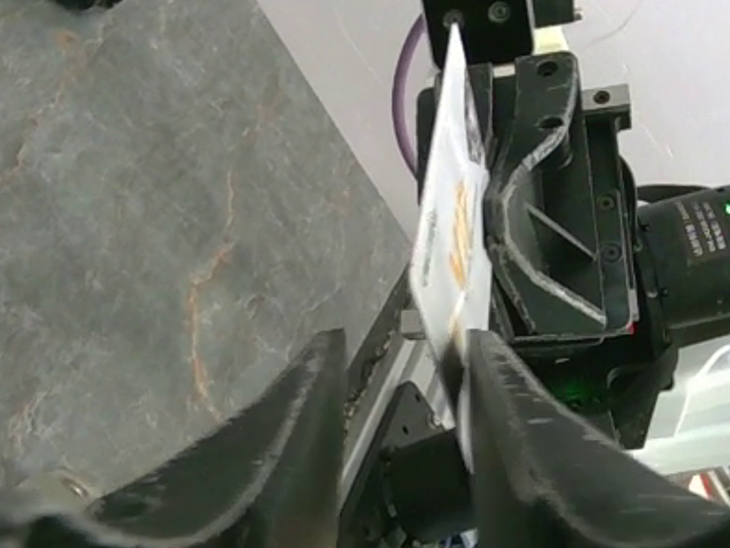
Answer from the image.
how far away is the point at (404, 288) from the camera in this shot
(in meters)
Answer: 0.681 meters
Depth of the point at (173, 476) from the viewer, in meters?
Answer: 0.085 meters
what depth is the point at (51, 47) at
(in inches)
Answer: 17.4 inches
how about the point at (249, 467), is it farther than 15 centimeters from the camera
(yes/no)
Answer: no
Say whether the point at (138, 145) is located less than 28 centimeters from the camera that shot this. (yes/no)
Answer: no
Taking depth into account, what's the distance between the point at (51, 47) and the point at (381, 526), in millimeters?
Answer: 332 millimeters
